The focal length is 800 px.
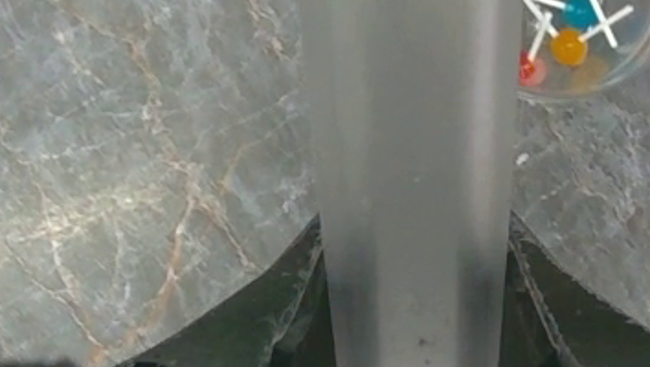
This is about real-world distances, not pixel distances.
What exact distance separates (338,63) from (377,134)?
0.033 ft

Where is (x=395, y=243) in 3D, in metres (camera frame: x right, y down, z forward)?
(0.010, 0.008, 0.107)

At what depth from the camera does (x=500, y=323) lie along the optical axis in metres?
0.11

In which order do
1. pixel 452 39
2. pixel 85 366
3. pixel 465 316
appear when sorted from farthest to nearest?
pixel 85 366, pixel 465 316, pixel 452 39

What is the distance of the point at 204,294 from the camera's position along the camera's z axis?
0.32 m

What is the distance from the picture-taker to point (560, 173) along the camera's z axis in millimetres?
323

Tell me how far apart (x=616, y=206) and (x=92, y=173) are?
21.1 centimetres

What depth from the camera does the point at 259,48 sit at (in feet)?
0.99

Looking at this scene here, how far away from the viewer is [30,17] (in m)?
0.29

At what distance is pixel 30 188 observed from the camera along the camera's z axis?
308mm

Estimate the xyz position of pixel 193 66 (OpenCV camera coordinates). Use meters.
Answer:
(-0.048, -0.044, 0.302)

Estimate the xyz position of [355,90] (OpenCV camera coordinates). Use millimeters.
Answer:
(4, -11, 96)

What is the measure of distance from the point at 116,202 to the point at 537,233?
168 mm

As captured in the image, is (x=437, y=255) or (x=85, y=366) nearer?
(x=437, y=255)

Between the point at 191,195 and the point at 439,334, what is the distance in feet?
0.69

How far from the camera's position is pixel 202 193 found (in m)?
0.31

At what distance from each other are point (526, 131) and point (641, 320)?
0.10 meters

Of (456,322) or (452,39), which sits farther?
(456,322)

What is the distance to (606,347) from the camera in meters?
0.08

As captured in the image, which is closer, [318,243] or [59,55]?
[318,243]

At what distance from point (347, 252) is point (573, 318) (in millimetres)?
32

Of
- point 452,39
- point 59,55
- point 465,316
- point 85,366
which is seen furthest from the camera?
point 85,366

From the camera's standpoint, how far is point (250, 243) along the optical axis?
0.32 metres
